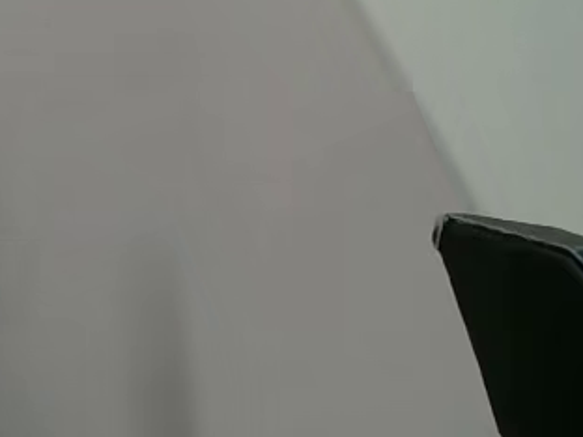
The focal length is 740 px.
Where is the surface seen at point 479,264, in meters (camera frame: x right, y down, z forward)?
(0.022, 0.005, 0.096)

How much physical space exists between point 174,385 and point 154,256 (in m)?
0.031

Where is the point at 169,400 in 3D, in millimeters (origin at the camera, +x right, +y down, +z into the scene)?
(-28, 42, 170)

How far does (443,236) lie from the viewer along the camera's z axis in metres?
0.104

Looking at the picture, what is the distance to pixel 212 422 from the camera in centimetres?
17.8

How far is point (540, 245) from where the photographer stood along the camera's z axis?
0.081 meters

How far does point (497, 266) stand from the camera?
90 millimetres

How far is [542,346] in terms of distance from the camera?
0.082m

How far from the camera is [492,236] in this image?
0.301ft

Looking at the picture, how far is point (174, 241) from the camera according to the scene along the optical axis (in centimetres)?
18.6

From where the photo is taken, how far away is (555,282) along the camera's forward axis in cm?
7.9

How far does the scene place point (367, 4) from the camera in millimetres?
310

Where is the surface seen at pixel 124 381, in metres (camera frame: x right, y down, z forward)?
(-0.037, 0.036, 0.162)
